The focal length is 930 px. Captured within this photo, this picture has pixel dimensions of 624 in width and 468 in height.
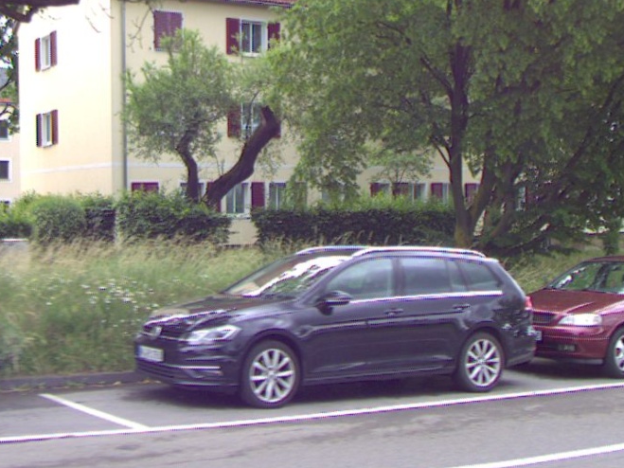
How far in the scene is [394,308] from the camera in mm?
9616

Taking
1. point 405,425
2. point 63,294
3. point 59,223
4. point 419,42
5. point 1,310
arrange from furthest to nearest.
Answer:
point 59,223 > point 419,42 > point 63,294 > point 1,310 > point 405,425

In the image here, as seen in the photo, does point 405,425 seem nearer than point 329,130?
Yes

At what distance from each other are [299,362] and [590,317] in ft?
14.0

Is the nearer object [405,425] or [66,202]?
[405,425]

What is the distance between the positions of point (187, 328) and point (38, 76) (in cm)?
3013

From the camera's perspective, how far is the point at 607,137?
21.2 meters

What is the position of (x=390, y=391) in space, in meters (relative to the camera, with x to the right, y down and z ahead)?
(0.74, 1.51, 9.53)

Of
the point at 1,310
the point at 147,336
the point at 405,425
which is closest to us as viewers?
the point at 405,425

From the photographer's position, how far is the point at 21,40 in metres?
37.6

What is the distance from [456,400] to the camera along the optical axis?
9.21 meters

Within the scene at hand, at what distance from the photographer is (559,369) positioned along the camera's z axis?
38.6 ft

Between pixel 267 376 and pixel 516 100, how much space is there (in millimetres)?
11513

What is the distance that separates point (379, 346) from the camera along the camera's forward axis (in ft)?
31.3

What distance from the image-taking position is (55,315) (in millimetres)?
10176

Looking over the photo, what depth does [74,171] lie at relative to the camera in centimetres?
3361

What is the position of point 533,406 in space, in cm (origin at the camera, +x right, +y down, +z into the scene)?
(199, 154, 912)

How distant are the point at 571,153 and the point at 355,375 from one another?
15353 millimetres

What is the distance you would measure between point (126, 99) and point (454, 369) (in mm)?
18445

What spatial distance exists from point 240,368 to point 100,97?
24.8 metres

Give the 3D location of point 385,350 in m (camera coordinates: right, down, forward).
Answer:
(0.69, 1.11, 9.49)

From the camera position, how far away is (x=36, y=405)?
7990 millimetres

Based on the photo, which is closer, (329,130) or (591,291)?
(591,291)
